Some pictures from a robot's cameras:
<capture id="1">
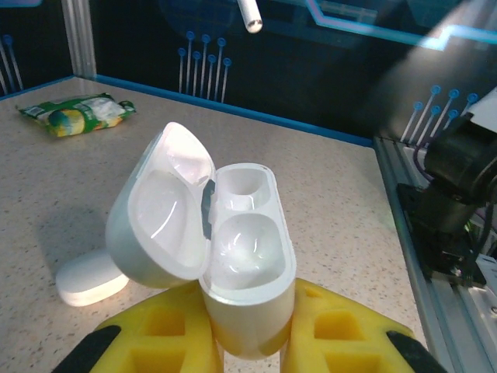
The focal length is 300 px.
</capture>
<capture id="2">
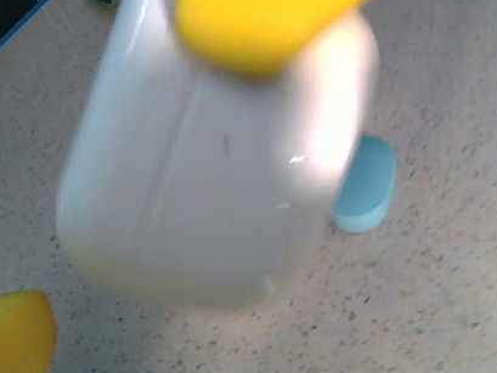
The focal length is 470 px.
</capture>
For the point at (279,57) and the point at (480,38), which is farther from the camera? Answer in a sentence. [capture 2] The point at (480,38) is the more distant one.
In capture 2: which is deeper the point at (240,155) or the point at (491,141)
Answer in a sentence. That's the point at (491,141).
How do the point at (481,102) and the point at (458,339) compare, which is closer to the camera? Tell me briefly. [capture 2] The point at (458,339), it seems.
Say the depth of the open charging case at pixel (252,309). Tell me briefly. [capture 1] 5.7 centimeters.
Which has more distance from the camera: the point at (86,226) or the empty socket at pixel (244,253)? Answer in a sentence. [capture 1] The point at (86,226) is further.
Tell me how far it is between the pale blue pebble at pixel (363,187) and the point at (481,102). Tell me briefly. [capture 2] Close to 11.4 centimeters.
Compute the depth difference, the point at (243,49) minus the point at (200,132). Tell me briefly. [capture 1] 9.4 centimeters, approximately.
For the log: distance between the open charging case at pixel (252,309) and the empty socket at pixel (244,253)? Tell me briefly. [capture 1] Estimated: 1.5 centimeters.
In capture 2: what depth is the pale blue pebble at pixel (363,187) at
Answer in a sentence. It's about 26.7 centimeters away.
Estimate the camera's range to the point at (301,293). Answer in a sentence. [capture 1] The depth is 7.5 centimeters.
